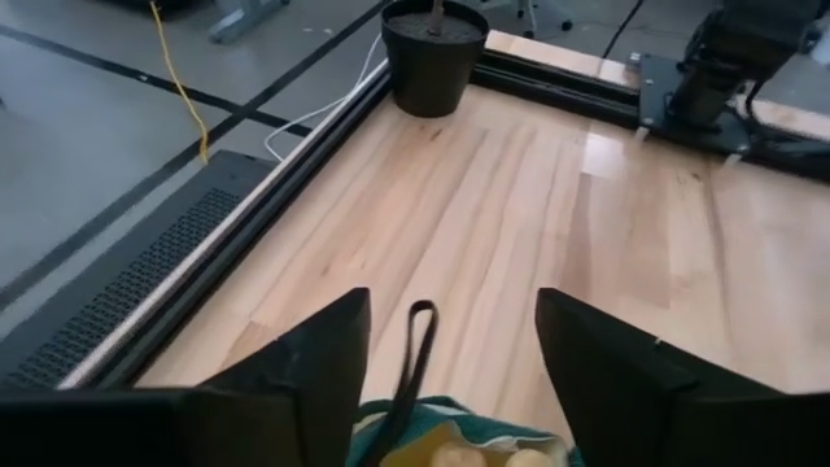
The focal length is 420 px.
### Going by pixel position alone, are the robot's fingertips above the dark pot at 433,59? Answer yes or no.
no

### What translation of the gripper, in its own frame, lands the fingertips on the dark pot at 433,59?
0.004 m to the right, 0.081 m up and 0.373 m forward

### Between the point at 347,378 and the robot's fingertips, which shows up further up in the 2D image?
the robot's fingertips

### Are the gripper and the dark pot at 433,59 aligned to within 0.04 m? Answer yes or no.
no

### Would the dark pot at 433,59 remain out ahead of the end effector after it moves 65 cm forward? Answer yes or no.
no

